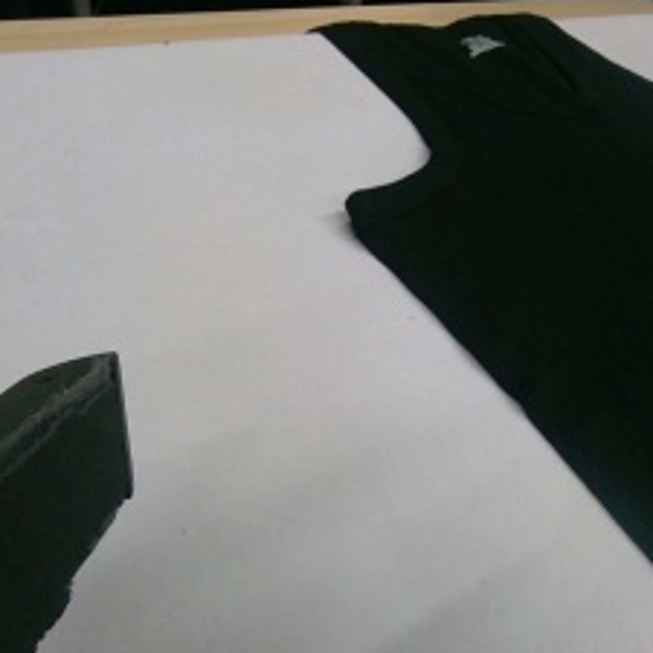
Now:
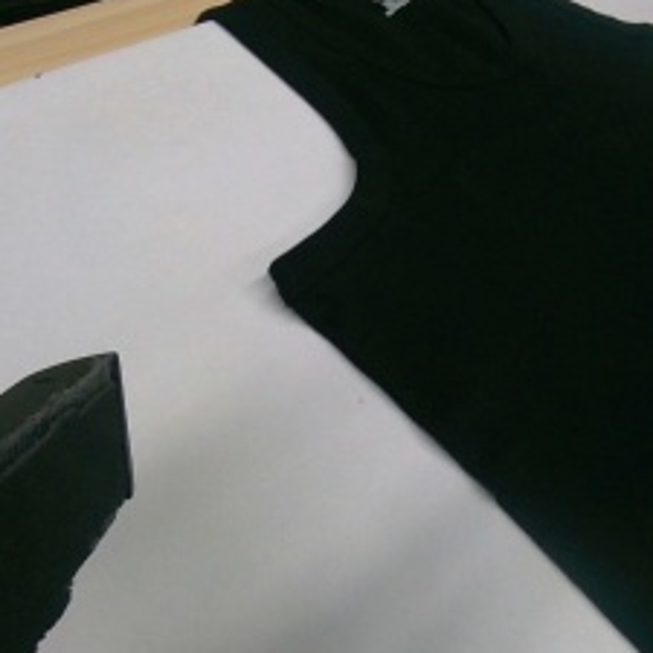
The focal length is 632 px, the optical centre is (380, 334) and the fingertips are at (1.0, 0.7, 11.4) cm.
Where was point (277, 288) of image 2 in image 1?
[349, 220]
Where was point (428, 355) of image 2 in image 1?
[477, 295]
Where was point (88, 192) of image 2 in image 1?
[194, 128]
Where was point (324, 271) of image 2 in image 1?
[394, 215]
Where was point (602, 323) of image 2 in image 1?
[638, 301]
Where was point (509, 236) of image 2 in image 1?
[561, 224]
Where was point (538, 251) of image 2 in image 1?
[585, 239]
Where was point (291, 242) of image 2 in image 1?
[367, 186]
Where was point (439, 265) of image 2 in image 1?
[496, 232]
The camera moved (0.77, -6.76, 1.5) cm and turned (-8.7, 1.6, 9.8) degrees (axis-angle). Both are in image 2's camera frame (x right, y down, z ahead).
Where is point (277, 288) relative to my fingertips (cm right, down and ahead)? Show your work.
In image 1: (349, 220)
Lens distortion: small
Corrected for the turn = (349, 220) rotated by (8.7, -1.6, -9.8) degrees = (302, 126)
Shift in y = 126 − 288 = -162 px
Pixels from centre = 126 − 334 = -208 px
Depth = (focal length × move down − pixels from centre × move ahead) ÷ shift = (632 × (-6.76) − (-208) × 1.5) ÷ (-162) = (-4272.32 − (-312)) ÷ (-162) = -3960.32 ÷ (-162) = 24.4 cm
Right of the camera = (x − centre x) × depth ÷ focal length = (277 − 380) × 24.4 ÷ 632 = -4.0 cm
Down from the camera = (y − centre y) × depth ÷ focal length = (288 − 334) × 24.4 ÷ 632 = -1.8 cm
Offset = (right, down, depth) − fingertips = (-4.0, -1.8, 24.4) − (1.0, 0.7, 11.4) = (-5.0, -2.5, 13.0) cm
Between the fingers? no
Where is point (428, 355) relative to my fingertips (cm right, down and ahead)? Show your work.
In image 1: (477, 295)
Lens distortion: small
Corrected for the turn = (477, 295) rotated by (8.7, -1.6, -9.8) degrees = (445, 183)
Shift in y = 183 − 355 = -172 px
Pixels from centre = 183 − 334 = -151 px
Depth = (focal length × move down − pixels from centre × move ahead) ÷ shift = (632 × (-6.76) − (-151) × 1.5) ÷ (-172) = (-4272.32 − (-226.5)) ÷ (-172) = -4045.82 ÷ (-172) = 23.5 cm
Right of the camera = (x − centre x) × depth ÷ focal length = (428 − 380) × 23.5 ÷ 632 = 1.8 cm
Down from the camera = (y − centre y) × depth ÷ focal length = (355 − 334) × 23.5 ÷ 632 = 0.8 cm
Offset = (right, down, depth) − fingertips = (1.8, 0.8, 23.5) − (1.0, 0.7, 11.4) = (0.8, 0.1, 12.1) cm
Between the fingers? no
